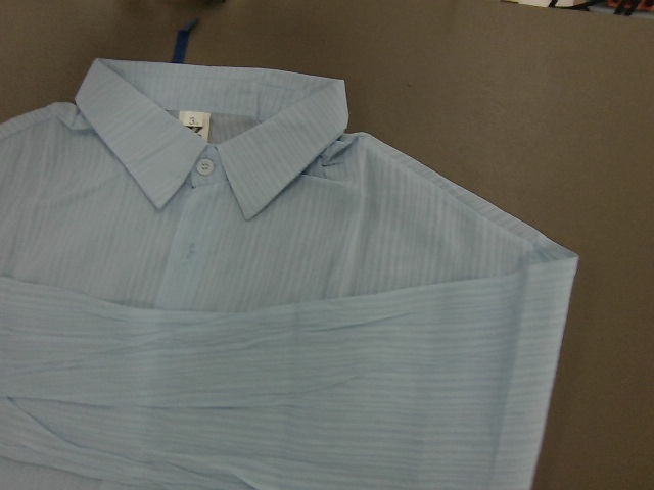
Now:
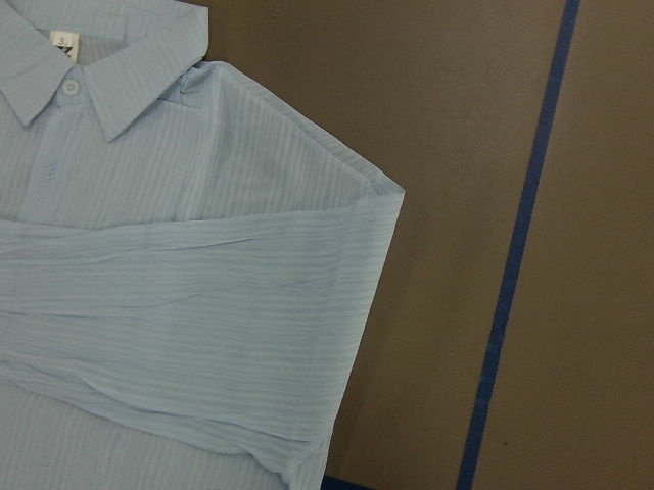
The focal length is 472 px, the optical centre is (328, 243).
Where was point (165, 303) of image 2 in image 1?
[323, 389]
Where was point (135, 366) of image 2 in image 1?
[297, 462]
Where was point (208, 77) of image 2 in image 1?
[350, 148]
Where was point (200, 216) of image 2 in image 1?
[353, 292]
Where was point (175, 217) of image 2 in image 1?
[325, 295]
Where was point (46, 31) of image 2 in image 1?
[175, 111]
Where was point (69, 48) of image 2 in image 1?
[200, 127]
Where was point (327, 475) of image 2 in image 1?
out of view
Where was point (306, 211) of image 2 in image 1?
[466, 281]
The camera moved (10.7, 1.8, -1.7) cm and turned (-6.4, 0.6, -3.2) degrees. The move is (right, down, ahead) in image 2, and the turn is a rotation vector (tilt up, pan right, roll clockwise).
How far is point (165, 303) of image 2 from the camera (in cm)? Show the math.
Same point in image 1: (323, 389)
Lens distortion: small
With the camera's turn undone = (323, 389) rotated by (6.4, -0.6, 3.2) degrees = (312, 332)
Parallax in x = 312 - 165 = 147 px
Pixels from centre = 312 - 328 = -16 px
Depth = (focal length * move right - pixels from centre * move ahead) / parallax = (472 * 10.7 - (-16) * (-1.7)) / 147 = (5050.4 - 27.2) / 147 = 5023.2 / 147 = 34.2 cm
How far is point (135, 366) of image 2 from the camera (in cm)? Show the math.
Same point in image 1: (297, 462)
Lens distortion: small
With the camera's turn undone = (297, 462) rotated by (6.4, -0.6, 3.2) degrees = (283, 399)
Parallax in x = 283 - 135 = 148 px
Pixels from centre = 283 - 328 = -45 px
Depth = (focal length * move right - pixels from centre * move ahead) / parallax = (472 * 10.7 - (-45) * (-1.7)) / 148 = (5050.4 - 76.5) / 148 = 4973.9 / 148 = 33.6 cm
